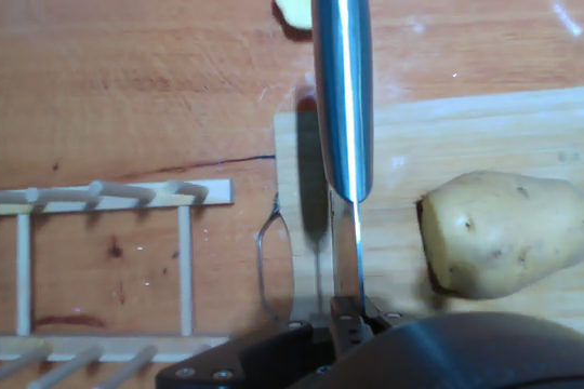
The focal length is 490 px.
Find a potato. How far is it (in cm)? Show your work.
Position in the image: (511, 225)
Edge pixels: (484, 172), (533, 281)
Span in the image = sqrt((533 - 484)**2 + (281 - 172)**2) = 120 px
Real span ~ 7.7 cm
Depth = focal length * real span / span in the image = 490 * 7.7 / 120 = 31.4 cm
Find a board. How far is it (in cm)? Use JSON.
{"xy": [527, 133], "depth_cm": 36.9}
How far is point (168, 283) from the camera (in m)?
0.399
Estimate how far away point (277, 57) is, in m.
0.402
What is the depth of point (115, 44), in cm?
41.3
